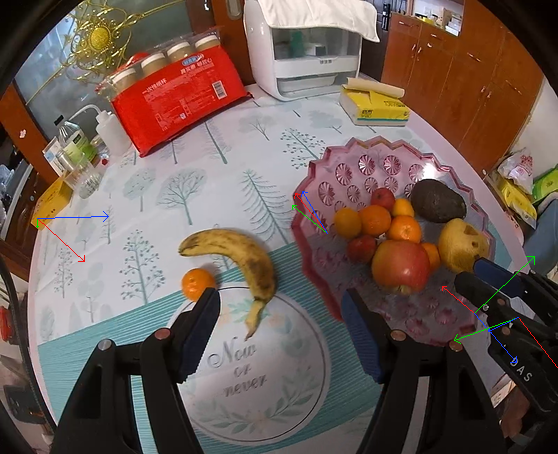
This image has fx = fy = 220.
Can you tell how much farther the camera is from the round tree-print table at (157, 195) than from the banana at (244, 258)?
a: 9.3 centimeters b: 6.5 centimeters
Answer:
a
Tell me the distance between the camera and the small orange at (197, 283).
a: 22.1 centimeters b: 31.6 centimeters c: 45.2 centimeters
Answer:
a
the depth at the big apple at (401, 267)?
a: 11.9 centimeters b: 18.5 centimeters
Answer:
b
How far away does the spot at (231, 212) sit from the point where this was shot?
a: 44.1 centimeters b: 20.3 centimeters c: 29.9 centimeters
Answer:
c
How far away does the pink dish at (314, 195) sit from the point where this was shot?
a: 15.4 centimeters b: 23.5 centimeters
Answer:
b
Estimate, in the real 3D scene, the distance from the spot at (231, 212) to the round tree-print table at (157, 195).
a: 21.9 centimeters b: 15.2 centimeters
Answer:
b
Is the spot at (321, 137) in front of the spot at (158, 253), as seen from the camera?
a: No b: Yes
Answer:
a
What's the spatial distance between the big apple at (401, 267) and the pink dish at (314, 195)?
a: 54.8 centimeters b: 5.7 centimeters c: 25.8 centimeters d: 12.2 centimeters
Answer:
d
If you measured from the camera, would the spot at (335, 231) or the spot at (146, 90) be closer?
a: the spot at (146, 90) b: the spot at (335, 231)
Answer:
b
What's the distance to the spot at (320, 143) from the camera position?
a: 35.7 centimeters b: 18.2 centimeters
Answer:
a
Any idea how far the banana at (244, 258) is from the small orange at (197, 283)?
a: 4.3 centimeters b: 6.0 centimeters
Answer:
b
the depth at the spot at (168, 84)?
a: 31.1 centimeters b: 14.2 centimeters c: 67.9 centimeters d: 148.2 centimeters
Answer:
a
